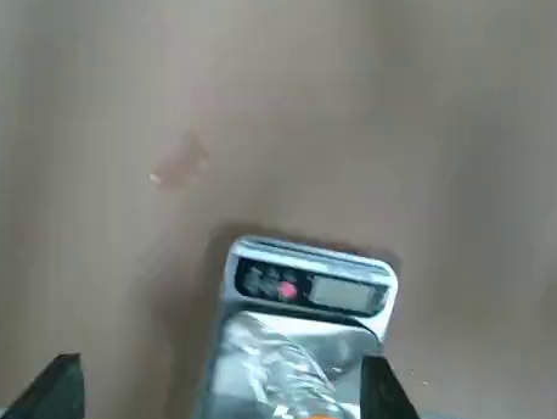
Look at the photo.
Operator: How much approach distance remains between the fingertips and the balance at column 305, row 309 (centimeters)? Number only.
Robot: 23.8
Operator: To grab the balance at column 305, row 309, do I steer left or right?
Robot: right
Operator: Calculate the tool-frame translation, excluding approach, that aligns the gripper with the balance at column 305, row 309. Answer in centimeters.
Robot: right by 5.1, then down by 6.4
